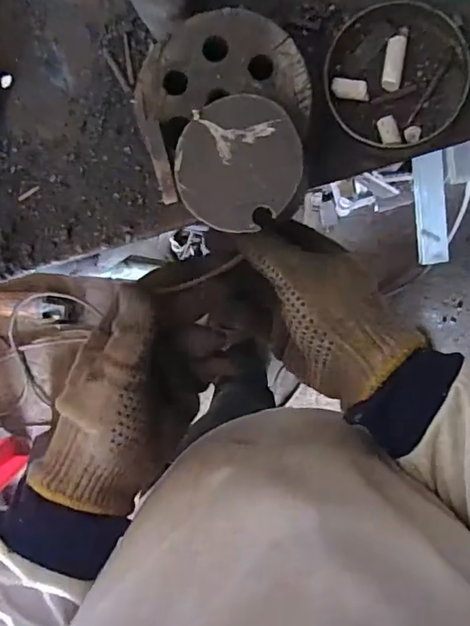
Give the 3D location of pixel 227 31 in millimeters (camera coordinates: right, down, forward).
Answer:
(-4, -169, 314)

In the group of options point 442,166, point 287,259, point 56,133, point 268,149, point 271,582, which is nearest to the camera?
point 271,582

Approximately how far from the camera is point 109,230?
376mm

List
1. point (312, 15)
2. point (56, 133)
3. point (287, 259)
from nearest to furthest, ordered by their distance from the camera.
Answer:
point (287, 259), point (312, 15), point (56, 133)

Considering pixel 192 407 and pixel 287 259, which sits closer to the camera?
pixel 287 259

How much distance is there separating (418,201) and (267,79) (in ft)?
2.371

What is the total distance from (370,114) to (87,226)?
8.32 inches

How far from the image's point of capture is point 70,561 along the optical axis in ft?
0.997

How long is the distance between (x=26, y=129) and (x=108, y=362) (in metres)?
0.196

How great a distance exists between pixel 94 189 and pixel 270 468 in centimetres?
23.3

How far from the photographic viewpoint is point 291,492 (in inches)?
10.58

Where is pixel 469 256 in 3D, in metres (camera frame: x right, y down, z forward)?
(0.534, -0.128, 1.143)

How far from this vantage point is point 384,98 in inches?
13.30

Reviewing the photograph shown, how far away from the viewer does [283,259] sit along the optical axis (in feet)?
1.019

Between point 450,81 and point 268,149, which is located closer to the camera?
point 268,149

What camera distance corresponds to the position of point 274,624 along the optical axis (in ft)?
0.733

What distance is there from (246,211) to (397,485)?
174 mm

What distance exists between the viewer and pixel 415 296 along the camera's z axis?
1.191m

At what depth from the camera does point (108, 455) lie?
0.306 m

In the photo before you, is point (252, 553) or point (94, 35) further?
point (94, 35)

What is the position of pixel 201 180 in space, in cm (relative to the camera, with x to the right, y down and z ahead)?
(-1.8, -7.3, 28.7)

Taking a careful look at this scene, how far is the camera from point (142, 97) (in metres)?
0.325

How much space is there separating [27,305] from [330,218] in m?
0.773
